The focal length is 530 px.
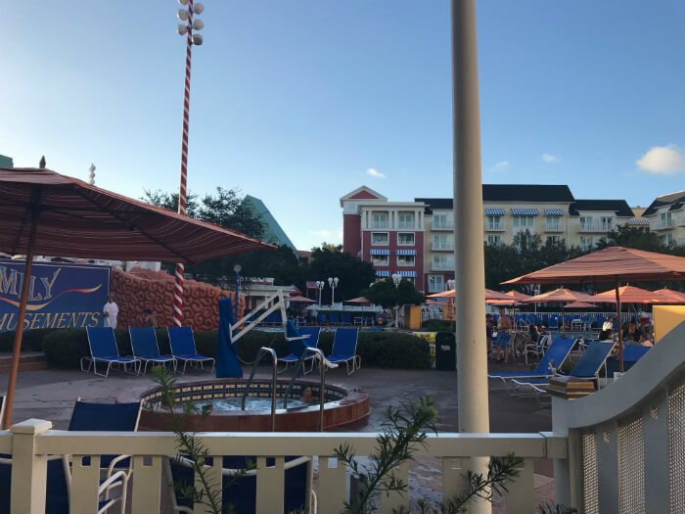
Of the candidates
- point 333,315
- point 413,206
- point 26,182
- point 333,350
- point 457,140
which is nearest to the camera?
point 457,140

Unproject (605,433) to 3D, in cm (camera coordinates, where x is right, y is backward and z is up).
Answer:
(95, -192, -63)

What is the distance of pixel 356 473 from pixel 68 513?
173 centimetres

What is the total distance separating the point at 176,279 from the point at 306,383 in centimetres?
566

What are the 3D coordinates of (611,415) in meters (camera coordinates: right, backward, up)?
(0.92, -1.83, -0.54)

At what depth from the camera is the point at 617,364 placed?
8711mm

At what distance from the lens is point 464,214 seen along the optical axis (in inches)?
96.3

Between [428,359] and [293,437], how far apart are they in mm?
10771

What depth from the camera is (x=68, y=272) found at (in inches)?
597

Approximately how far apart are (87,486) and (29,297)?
14.0 m

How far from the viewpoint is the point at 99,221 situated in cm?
463

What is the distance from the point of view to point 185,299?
18125mm

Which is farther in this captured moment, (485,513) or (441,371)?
(441,371)

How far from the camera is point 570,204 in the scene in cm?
6369

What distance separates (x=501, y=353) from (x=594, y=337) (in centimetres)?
1001

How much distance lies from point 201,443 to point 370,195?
62.8 meters

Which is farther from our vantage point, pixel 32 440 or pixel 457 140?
pixel 457 140

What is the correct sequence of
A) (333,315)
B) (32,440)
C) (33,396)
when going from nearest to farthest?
(32,440) < (33,396) < (333,315)

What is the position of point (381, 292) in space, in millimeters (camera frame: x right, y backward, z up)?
(2495, -34438, -2274)

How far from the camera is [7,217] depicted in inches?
174

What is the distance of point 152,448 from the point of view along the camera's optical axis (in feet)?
6.76

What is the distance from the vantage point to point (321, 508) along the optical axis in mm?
2035

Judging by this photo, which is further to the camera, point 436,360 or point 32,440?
point 436,360
